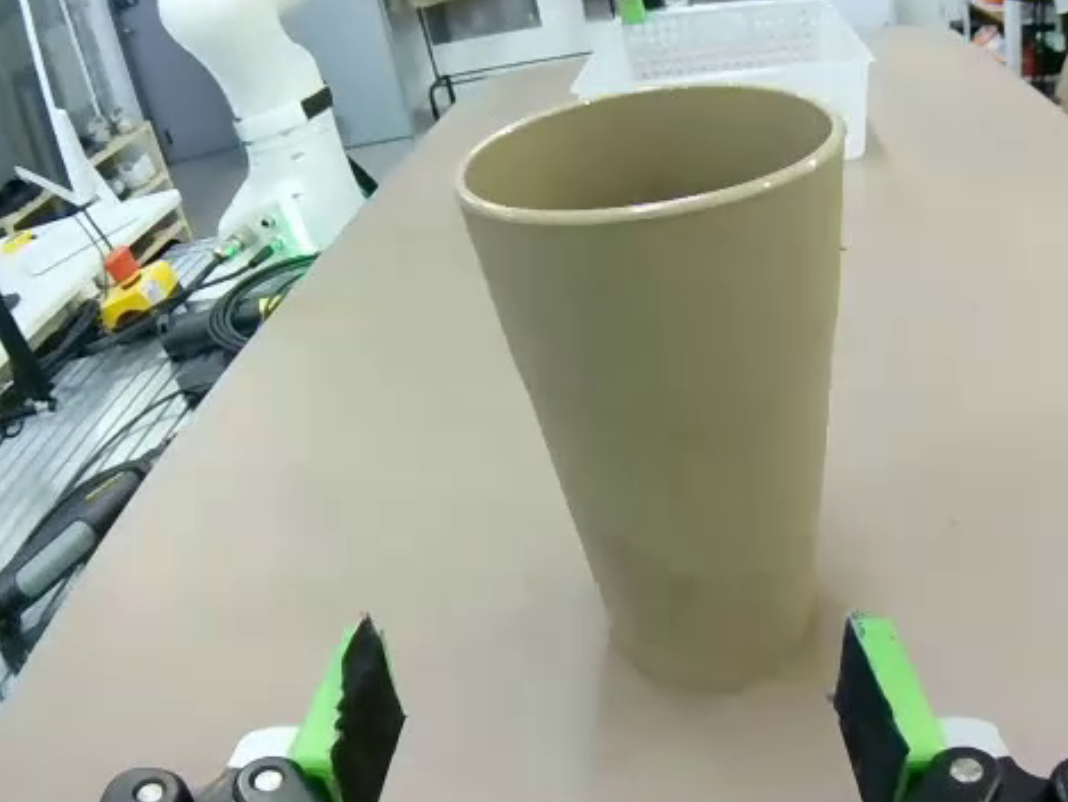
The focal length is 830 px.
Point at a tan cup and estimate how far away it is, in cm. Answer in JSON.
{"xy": [654, 228], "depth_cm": 14.3}
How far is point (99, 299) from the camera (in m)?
0.85
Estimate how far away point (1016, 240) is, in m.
0.42
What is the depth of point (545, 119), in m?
0.20
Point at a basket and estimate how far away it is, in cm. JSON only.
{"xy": [659, 51], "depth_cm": 77.1}
